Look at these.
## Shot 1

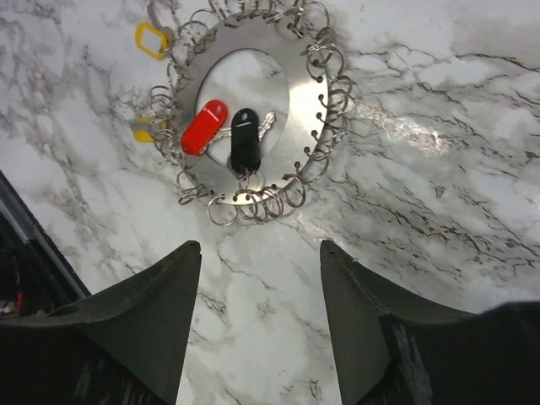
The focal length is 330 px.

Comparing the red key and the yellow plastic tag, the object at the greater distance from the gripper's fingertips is the yellow plastic tag.
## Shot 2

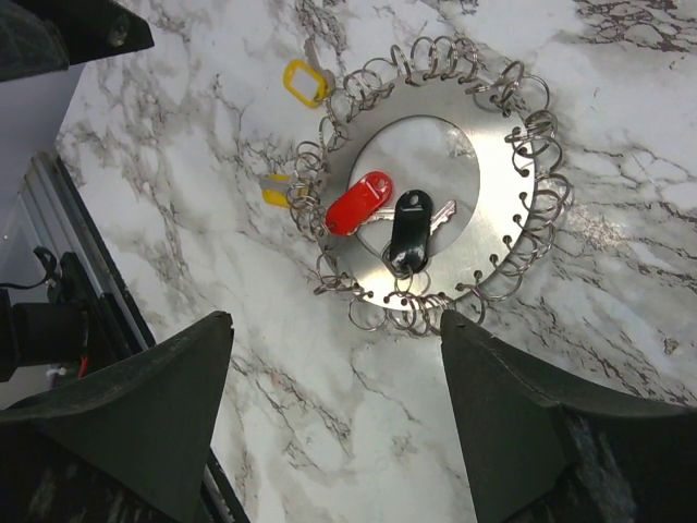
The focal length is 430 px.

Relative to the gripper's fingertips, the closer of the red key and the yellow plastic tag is the red key.
